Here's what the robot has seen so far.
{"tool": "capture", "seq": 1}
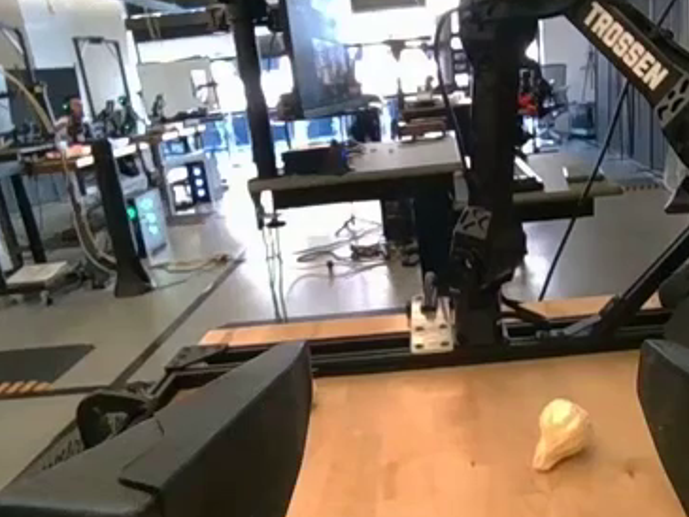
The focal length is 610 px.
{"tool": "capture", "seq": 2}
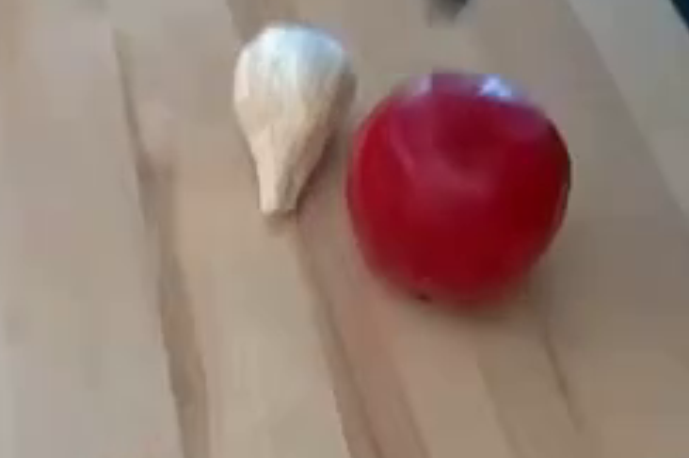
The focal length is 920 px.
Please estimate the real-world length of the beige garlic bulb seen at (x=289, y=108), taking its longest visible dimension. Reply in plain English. The actual length of the beige garlic bulb seen at (x=289, y=108) is close to 6.2 cm.
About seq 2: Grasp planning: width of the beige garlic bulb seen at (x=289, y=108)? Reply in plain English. The beige garlic bulb seen at (x=289, y=108) is approximately 3.5 cm in width.
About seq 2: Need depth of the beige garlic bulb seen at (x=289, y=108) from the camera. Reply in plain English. Relative to the camera, the beige garlic bulb seen at (x=289, y=108) sits at a depth of 30.3 cm.
